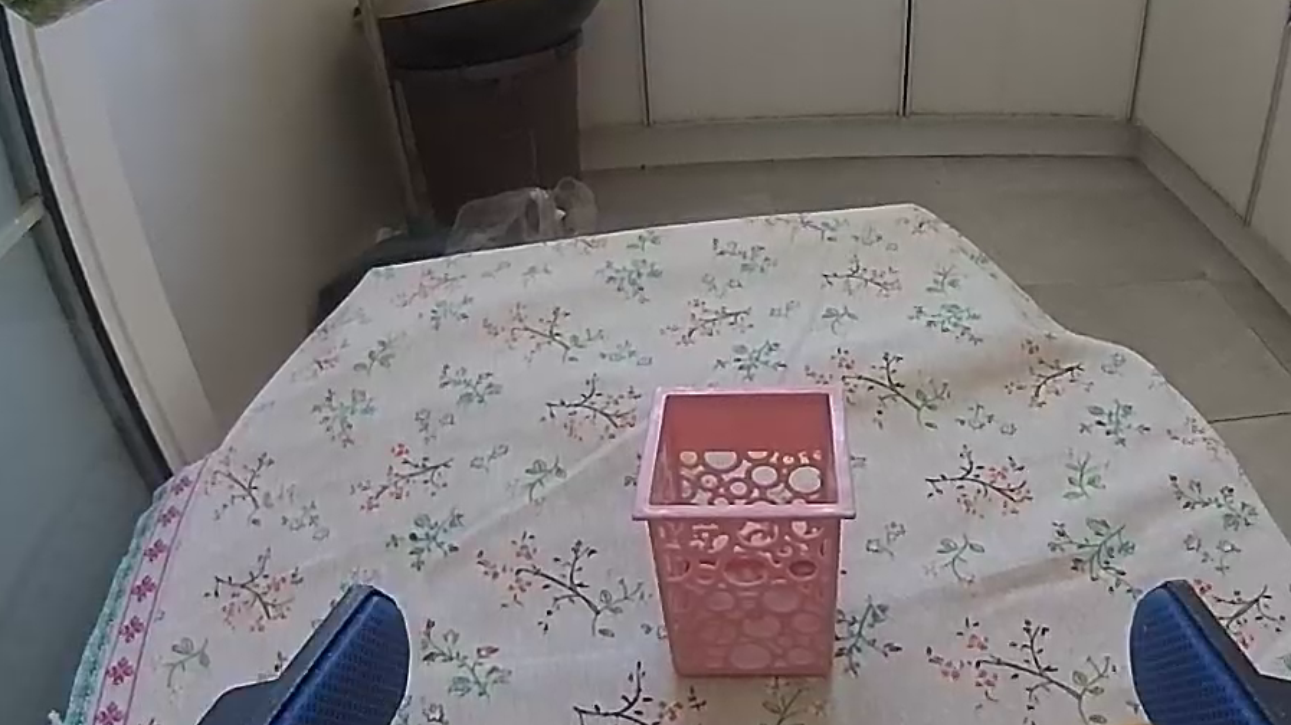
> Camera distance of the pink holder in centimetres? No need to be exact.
31 centimetres
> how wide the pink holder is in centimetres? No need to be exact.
7 centimetres
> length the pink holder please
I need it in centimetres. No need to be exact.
12 centimetres
